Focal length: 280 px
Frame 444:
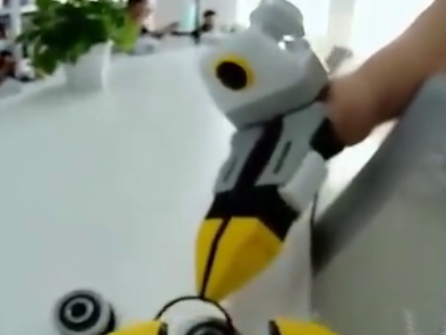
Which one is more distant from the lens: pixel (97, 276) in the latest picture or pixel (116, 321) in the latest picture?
pixel (97, 276) in the latest picture

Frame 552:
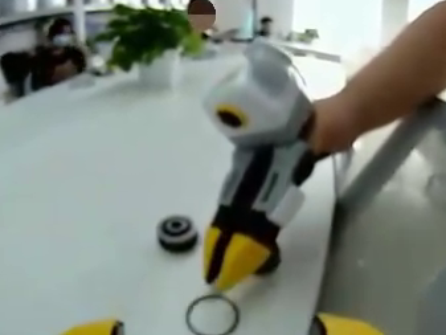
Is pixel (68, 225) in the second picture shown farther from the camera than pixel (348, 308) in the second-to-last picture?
yes

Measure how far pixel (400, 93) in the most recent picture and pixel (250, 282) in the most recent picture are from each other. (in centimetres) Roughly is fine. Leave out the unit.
25

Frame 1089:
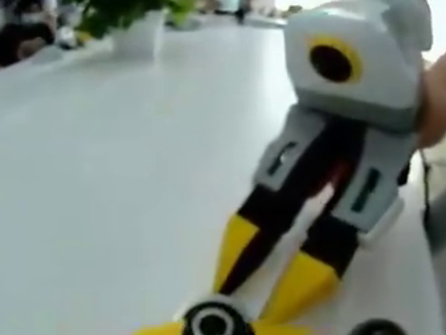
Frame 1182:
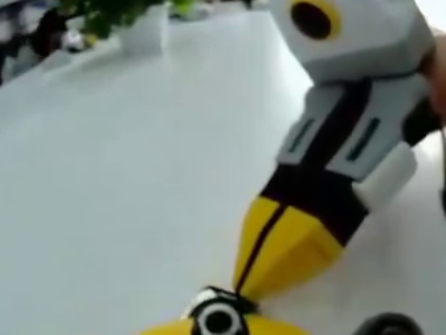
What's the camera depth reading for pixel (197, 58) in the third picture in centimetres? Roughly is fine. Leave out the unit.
68

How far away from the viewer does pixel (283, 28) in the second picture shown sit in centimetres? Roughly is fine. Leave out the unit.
465

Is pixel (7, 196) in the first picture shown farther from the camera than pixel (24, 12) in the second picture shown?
no

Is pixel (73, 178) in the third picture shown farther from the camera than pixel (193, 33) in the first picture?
no

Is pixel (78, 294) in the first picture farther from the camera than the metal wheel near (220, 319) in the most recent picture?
yes

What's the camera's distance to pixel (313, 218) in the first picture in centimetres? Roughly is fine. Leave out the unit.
28

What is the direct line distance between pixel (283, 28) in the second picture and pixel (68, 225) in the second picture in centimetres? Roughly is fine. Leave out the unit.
525

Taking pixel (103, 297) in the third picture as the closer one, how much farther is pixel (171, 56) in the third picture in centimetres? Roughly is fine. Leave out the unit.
57

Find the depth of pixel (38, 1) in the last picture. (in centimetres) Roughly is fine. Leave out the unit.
175

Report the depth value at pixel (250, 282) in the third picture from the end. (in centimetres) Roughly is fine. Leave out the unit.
25

